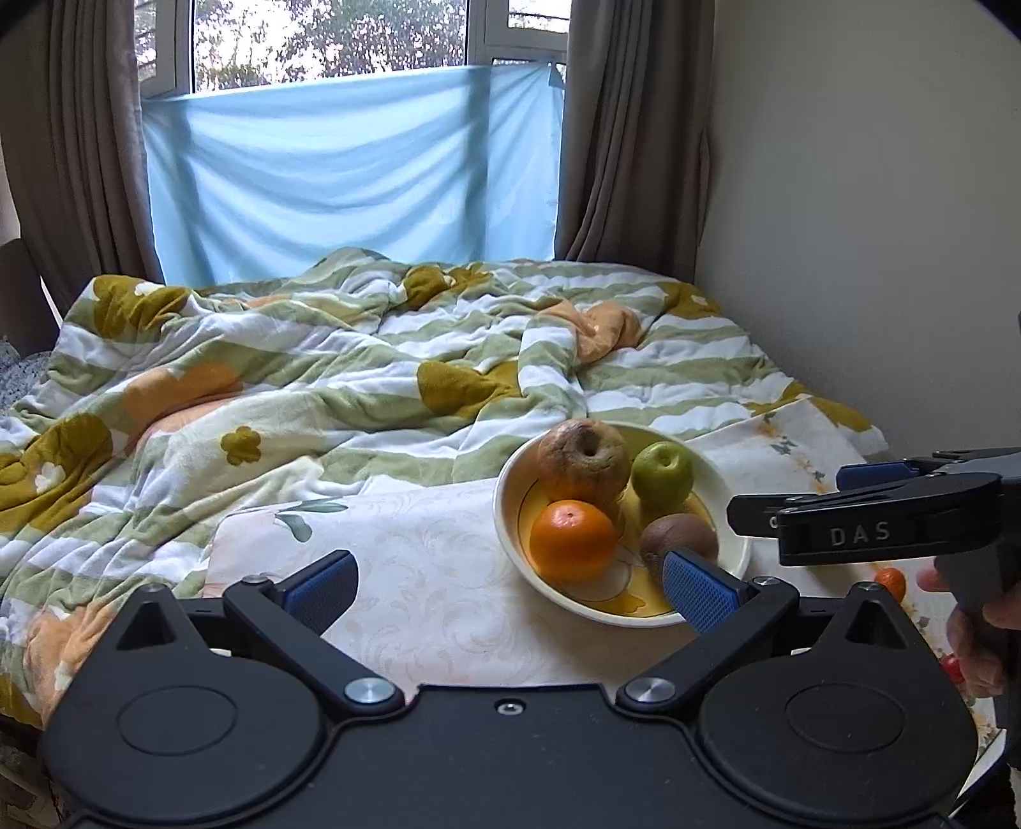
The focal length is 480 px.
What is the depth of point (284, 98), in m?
0.98
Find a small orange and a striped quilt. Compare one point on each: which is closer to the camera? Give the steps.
Small orange: at (572, 542), depth ≈ 30.0 cm
Striped quilt: at (178, 410), depth ≈ 69.3 cm
Depths: 30.0 < 69.3
Answer: small orange
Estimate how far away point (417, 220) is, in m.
1.36
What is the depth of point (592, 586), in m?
0.32
